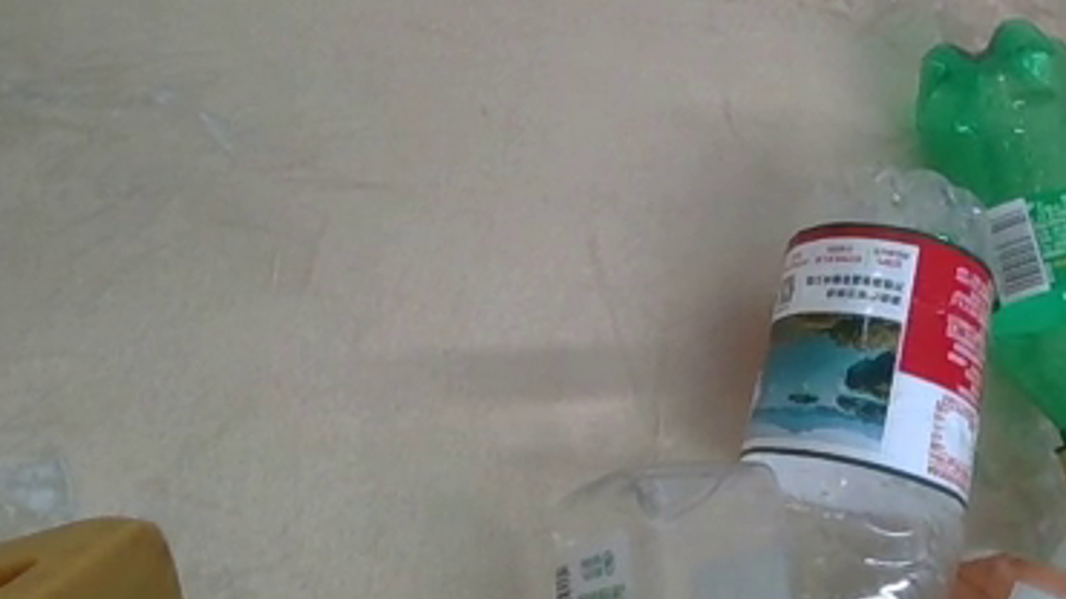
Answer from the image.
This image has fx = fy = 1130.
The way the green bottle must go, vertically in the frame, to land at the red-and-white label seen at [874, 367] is down.
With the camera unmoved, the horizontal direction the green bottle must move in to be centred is left.
